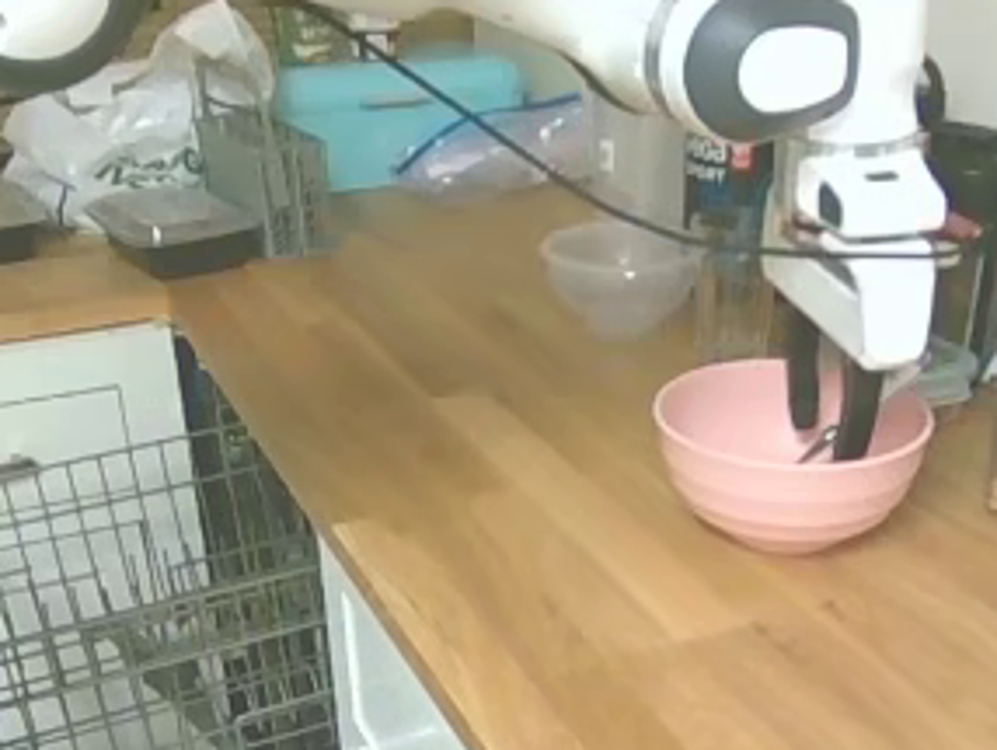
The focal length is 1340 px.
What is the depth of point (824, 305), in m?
0.866
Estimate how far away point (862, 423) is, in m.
0.882
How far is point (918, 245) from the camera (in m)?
0.793
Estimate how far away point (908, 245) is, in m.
0.792
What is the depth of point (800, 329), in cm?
94.3
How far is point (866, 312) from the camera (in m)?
0.796
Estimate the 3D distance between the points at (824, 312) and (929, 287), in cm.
8.7
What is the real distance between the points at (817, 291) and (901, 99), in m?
0.130
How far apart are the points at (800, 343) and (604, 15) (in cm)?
26.5
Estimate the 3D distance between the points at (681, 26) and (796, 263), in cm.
21.1
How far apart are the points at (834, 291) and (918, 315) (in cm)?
6.6
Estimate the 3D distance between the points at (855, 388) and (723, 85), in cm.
22.0
